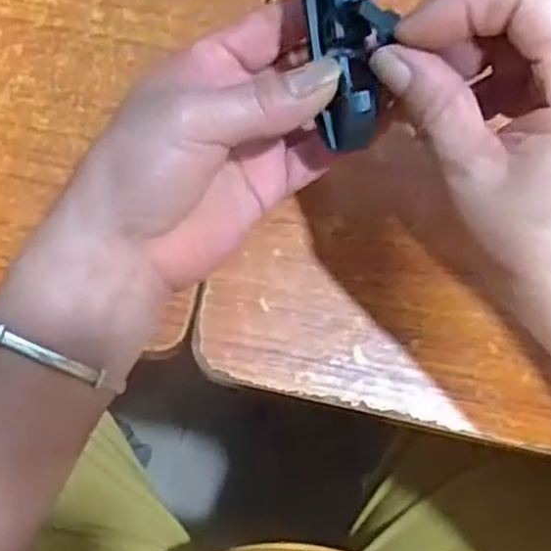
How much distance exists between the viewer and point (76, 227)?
0.29 metres

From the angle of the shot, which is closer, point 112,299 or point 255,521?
point 112,299

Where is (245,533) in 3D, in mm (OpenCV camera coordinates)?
(-38, 321, 934)

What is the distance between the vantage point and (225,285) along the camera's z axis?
380 millimetres

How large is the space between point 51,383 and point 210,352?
10.1cm

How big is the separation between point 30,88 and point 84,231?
5.97 inches

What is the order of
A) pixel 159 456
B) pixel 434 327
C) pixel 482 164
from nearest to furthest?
1. pixel 482 164
2. pixel 434 327
3. pixel 159 456

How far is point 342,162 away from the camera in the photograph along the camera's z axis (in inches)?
15.72

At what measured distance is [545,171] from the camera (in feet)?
0.85

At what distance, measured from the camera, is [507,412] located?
0.38m

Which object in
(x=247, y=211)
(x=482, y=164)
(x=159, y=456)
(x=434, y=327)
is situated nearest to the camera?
(x=482, y=164)

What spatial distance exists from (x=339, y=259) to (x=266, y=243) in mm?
37

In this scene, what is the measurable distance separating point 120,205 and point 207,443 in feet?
2.29

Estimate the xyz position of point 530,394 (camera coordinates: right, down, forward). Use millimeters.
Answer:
(123, 58, 381)

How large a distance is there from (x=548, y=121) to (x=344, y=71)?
7.6 centimetres

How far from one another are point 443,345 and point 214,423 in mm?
601

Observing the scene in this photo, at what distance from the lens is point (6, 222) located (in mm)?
386

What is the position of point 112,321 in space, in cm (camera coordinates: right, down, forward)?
(-6.4, 1.8, 29.8)

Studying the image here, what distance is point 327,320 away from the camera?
381 mm

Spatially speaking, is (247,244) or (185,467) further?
(185,467)

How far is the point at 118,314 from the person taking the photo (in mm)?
298

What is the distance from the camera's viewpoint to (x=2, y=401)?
0.28 meters

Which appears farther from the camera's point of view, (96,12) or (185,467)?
(185,467)
